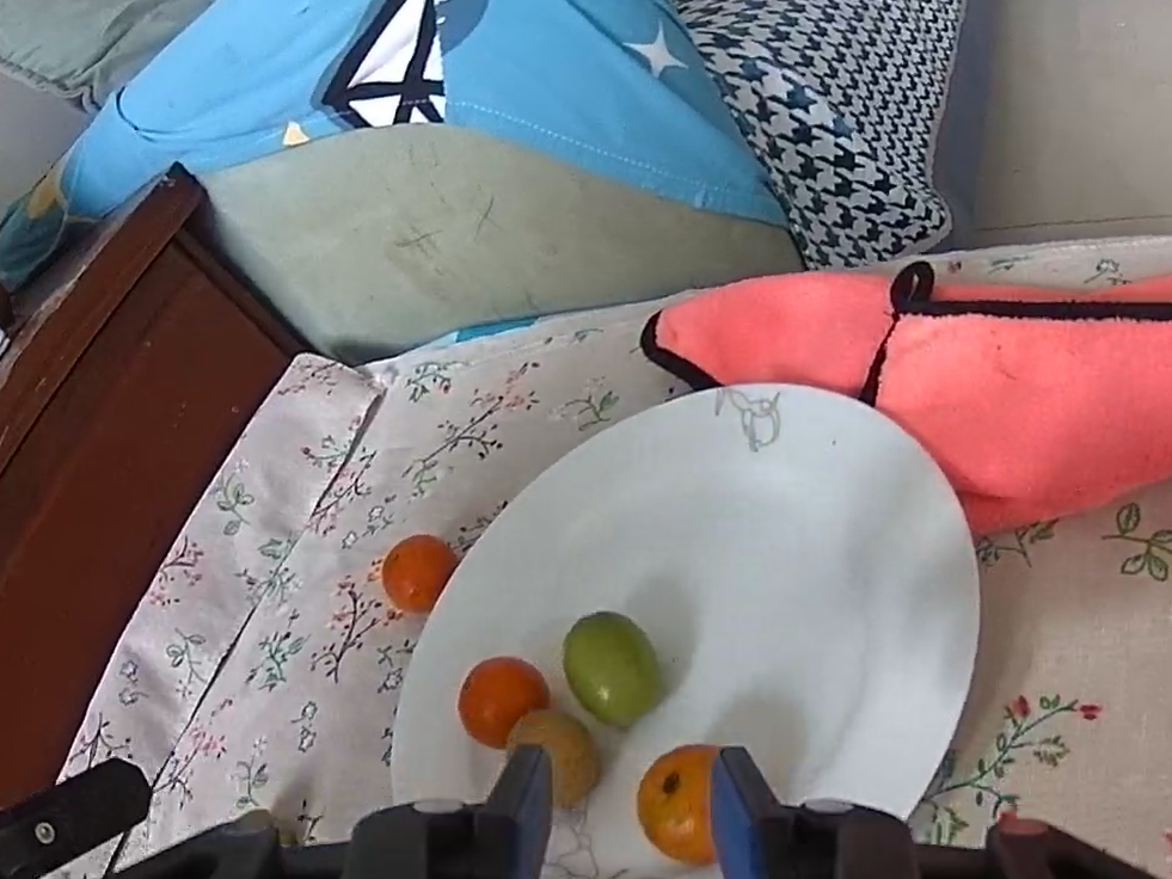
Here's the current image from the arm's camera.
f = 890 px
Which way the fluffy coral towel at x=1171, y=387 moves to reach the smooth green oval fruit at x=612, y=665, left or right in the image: left.
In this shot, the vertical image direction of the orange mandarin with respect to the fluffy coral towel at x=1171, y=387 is down.
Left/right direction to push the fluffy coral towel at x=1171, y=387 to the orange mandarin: left.
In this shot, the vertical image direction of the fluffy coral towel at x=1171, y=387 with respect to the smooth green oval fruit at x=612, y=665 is up.
